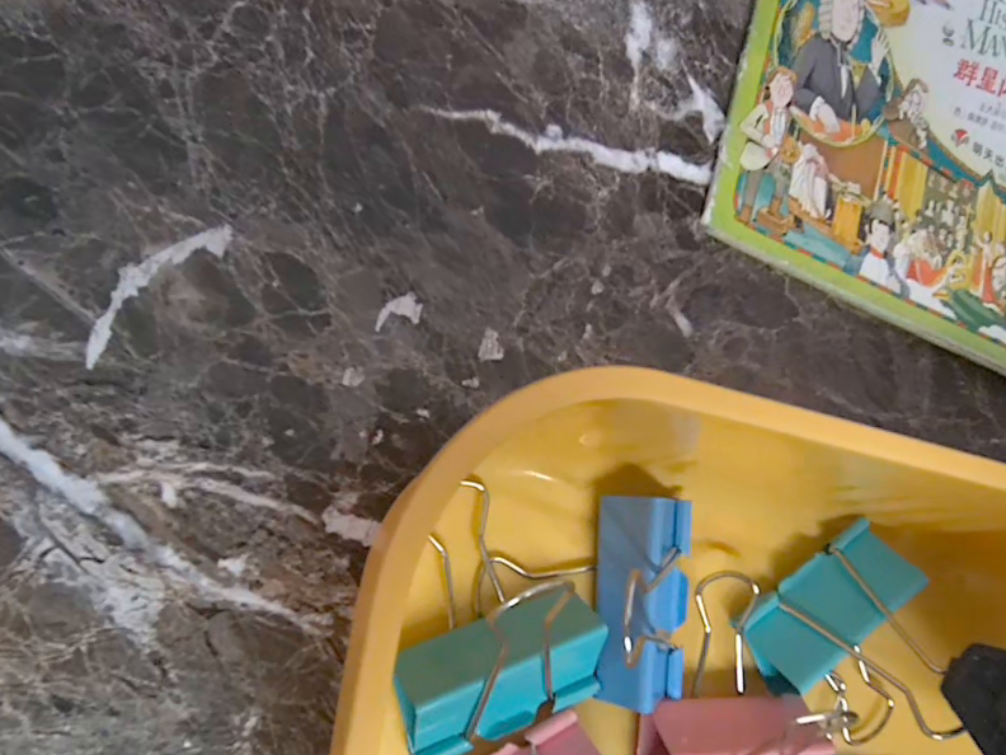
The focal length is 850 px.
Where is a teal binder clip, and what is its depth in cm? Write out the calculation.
Location: (809, 624)
Endpoints: (759, 665), (895, 553)
Size in pixels = sqrt((895 - 759)**2 + (665 - 553)**2) = 176 px
Physical size ~ 4.9 cm
Distance = focal length * physical size / size in pixels = 850 * 4.9 / 176 = 23.7 cm
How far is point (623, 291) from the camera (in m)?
0.233
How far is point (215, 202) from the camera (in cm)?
19.3
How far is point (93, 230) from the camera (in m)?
0.184
